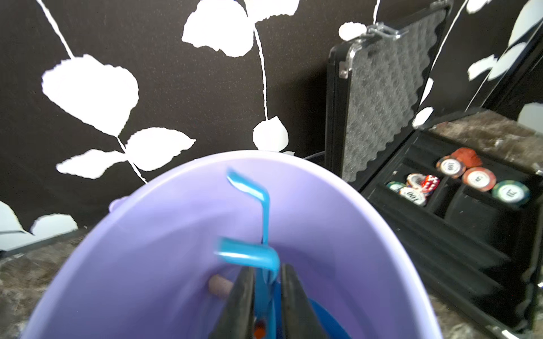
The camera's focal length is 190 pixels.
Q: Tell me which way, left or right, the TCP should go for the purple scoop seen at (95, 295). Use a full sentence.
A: The side of the gripper that the purple scoop seen at (95, 295) is on is the left.
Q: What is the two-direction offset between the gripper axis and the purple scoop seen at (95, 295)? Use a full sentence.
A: To line the gripper up with the purple scoop seen at (95, 295) in its own frame, it should move 0.112 metres to the left and 0.040 metres down.
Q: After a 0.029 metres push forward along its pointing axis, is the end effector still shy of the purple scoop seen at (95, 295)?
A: No
